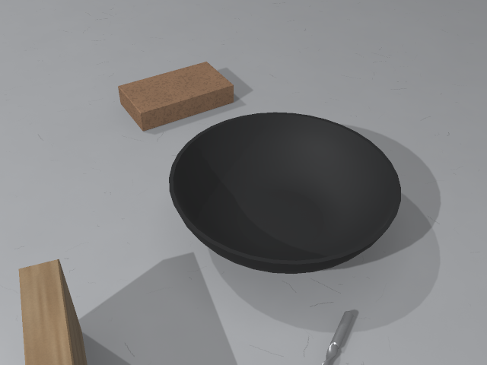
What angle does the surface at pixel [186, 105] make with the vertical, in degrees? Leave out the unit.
0
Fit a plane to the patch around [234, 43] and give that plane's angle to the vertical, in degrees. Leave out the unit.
90
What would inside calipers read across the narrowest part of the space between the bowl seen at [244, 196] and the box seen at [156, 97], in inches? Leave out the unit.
3.4
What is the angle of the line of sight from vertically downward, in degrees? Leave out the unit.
49
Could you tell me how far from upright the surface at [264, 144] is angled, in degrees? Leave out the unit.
40
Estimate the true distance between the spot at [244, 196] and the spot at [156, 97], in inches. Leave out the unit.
5.8
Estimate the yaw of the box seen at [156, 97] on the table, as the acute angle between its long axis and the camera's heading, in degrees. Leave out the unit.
58
